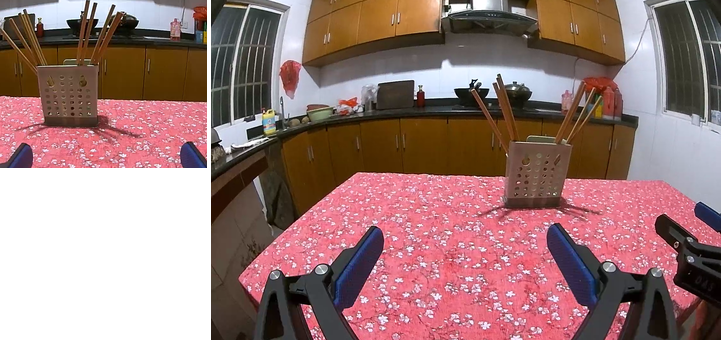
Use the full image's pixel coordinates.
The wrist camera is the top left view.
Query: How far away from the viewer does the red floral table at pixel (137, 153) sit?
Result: ~31.4 cm
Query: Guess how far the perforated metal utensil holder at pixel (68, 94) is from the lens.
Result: ~38.5 cm
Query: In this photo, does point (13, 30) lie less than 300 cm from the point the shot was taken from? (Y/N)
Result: Y
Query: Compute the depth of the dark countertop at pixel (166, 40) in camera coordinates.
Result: ~165.3 cm
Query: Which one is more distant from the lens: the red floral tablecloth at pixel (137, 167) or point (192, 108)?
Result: Point (192, 108)
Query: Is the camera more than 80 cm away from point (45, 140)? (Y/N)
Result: N
